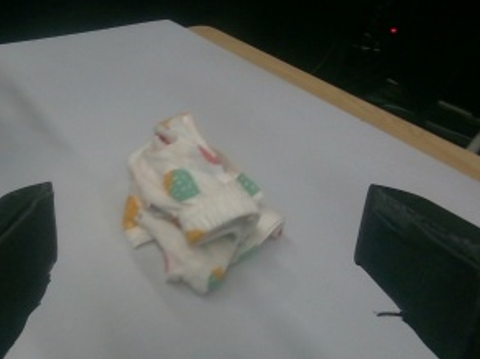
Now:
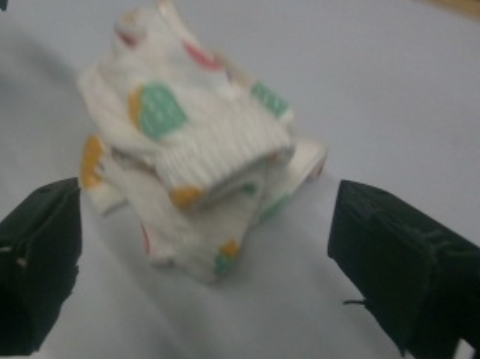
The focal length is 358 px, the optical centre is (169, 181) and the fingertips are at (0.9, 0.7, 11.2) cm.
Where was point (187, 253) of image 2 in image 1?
[191, 272]
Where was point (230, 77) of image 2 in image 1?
[225, 169]
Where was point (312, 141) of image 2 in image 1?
[275, 212]
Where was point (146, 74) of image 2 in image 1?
[175, 162]
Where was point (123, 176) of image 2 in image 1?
[154, 223]
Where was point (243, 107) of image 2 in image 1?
[231, 187]
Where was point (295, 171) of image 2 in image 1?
[262, 230]
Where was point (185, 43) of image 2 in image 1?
[199, 145]
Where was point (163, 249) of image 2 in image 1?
[176, 269]
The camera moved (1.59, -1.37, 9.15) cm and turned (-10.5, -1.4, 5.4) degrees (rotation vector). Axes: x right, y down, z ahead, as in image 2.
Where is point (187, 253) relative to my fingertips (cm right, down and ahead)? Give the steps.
In image 1: (191, 272)
Lens distortion: small
Without the rotation = (191, 272) rotated by (10.5, 1.4, -5.4) degrees = (204, 202)
Shift in y = 202 − 253 = -51 px
Pixels from centre = 202 − 181 = 21 px
Depth = (focal length × move down − pixels from centre × move ahead) / shift = (358 × (-1.37) − 21 × 9.15) / (-51) = (-490.46 − 192.15) / (-51) = -682.61 / (-51) = 13.4 cm
Right of the camera = (x − centre x) × depth / focal length = (187 − 169) × 13.4 / 358 = 0.7 cm
Down from the camera = (y − centre y) × depth / focal length = (253 − 181) × 13.4 / 358 = 2.7 cm
Offset = (right, down, depth) − fingertips = (0.7, 2.7, 13.4) − (0.9, 0.7, 11.2) = (-0.2, 2.0, 2.2) cm
Between the fingers? no
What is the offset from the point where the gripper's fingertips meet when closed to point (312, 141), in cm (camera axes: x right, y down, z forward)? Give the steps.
In image 1: (275, 212)
Lens distortion: small
Without the rotation = (275, 212) rotated by (10.5, 1.4, -5.4) degrees = (284, 136)
Shift in x = 284 − 312 = -28 px
Pixels from centre = 284 − 169 = 115 px
Depth = (focal length × move right − pixels from centre × move ahead) / shift = (358 × 1.59 − 115 × 9.15) / (-28) = (569.22 − 1052.25) / (-28) = -483.03 / (-28) = 17.3 cm
Right of the camera = (x − centre x) × depth / focal length = (312 − 169) × 17.3 / 358 = 6.9 cm
Down from the camera = (y − centre y) × depth / focal length = (141 − 181) × 17.3 / 358 = -1.9 cm
Offset = (right, down, depth) − fingertips = (6.9, -1.9, 17.3) − (0.9, 0.7, 11.2) = (6.0, -2.6, 6.1) cm
Between the fingers? no
